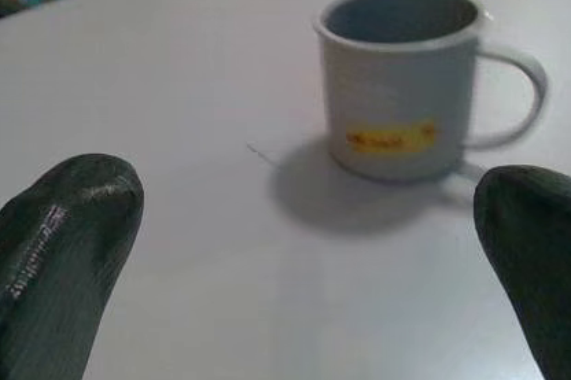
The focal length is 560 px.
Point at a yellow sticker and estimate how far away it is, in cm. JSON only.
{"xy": [412, 137], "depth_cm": 26.9}
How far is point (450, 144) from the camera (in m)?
0.279
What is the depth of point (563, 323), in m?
0.077
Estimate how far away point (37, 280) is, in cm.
6.5
